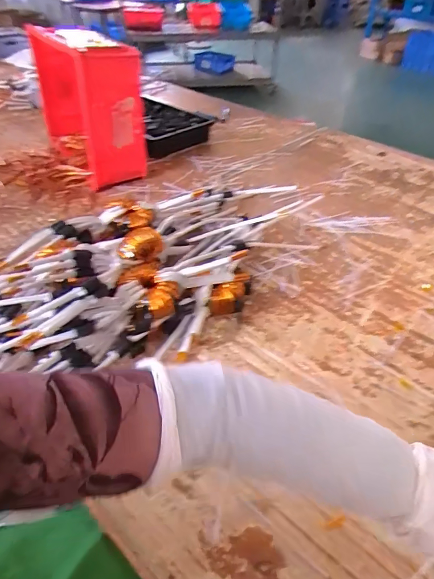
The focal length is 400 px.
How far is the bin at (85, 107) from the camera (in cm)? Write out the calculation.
Edges: (77, 28), (110, 186)
True size ~ 40.4 cm
Size in the image = sqrt((110 - 77)**2 + (186 - 28)**2) = 161 px
Depth = focal length * true size / size in the image = 400 * 40.4 / 161 = 100.4 cm
